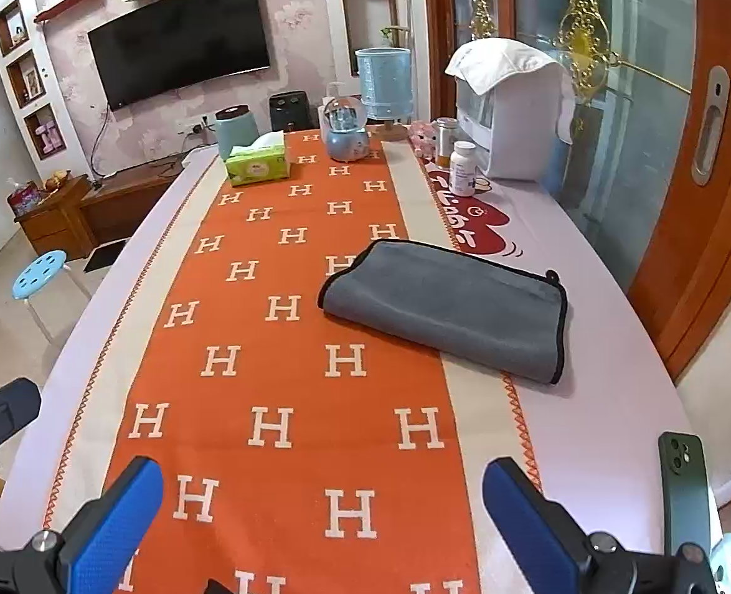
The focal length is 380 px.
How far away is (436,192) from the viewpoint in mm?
722

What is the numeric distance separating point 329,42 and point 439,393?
2.210 m

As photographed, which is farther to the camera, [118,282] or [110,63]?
[110,63]

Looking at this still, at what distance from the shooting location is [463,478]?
1.036 feet

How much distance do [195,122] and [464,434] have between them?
98.49 inches

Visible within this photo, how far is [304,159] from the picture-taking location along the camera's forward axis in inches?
34.91

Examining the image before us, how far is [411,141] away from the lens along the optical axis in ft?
3.142

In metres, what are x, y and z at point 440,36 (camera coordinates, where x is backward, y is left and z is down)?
(-1.391, -0.364, -1.171)

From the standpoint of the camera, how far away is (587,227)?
837 mm

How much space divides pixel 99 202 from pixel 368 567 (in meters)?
2.614

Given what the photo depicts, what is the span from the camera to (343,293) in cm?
45.9

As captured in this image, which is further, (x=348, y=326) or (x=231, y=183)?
(x=231, y=183)

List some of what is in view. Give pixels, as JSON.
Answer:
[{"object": "green phone", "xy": [685, 493]}]

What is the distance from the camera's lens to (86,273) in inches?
76.75

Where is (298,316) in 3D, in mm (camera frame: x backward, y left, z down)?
(-481, 85, 25)

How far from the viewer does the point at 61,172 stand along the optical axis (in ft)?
6.419

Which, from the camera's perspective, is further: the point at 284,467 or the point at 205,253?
the point at 205,253

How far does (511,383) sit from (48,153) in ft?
10.271
